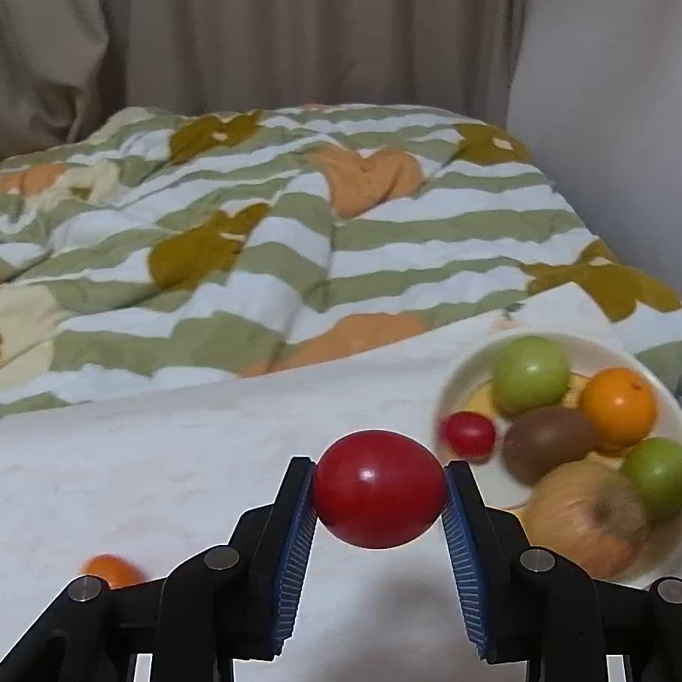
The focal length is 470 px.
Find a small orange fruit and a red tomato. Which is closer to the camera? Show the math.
Small orange fruit: pixel (110, 567), depth ≈ 20.4 cm
Red tomato: pixel (377, 485), depth ≈ 9.6 cm
Comparison: 9.6 < 20.4
Answer: red tomato
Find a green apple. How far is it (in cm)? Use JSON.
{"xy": [532, 373], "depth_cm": 28.4}
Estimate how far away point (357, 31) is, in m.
1.049
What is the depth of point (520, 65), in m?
1.061
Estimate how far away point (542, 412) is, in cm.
26.4
